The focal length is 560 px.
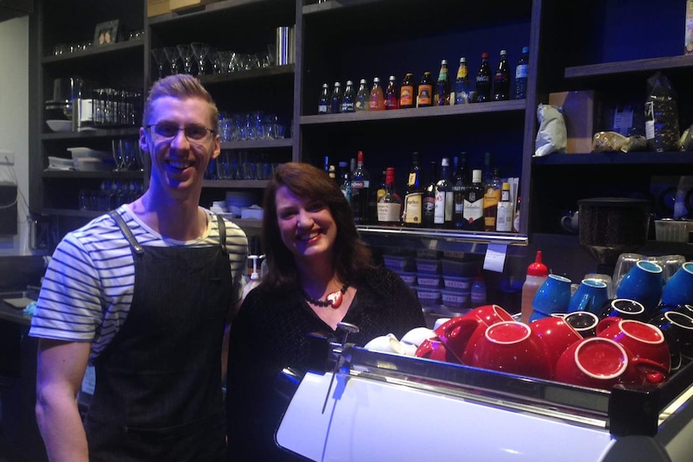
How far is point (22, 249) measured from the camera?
374 cm

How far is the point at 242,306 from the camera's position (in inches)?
53.0

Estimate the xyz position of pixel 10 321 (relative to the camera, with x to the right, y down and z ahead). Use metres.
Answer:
(-1.87, 0.51, 3.10)

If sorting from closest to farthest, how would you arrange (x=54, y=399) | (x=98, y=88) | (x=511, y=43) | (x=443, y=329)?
1. (x=443, y=329)
2. (x=54, y=399)
3. (x=511, y=43)
4. (x=98, y=88)

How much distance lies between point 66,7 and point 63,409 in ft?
11.3

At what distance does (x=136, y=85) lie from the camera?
3546 millimetres

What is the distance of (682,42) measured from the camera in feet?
6.33

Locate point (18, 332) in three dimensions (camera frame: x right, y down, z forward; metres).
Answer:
(-1.84, 0.57, 3.12)

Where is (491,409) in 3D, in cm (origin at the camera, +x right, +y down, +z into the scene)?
(15, 19, 59)

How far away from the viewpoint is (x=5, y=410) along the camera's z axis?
10.1 ft

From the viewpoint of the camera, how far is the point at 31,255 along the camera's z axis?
3.74m

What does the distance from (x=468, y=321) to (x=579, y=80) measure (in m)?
1.46

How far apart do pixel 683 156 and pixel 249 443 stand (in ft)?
4.72

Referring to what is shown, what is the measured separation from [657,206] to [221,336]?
1.51 metres

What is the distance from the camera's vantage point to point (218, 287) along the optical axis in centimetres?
134

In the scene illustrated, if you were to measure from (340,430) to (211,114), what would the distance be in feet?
2.77

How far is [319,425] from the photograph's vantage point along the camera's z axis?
0.70 m

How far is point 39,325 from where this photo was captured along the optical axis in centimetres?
108

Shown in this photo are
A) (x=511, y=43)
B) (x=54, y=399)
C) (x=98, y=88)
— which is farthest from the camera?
(x=98, y=88)

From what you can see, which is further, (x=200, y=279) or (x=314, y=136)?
(x=314, y=136)

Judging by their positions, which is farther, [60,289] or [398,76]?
[398,76]

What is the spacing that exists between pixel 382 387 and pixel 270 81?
226 centimetres

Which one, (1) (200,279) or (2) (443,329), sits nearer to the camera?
(2) (443,329)
